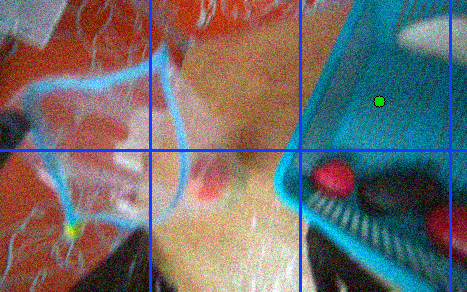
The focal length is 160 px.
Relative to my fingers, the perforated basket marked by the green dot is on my right.
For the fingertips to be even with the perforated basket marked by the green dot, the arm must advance 212 mm.
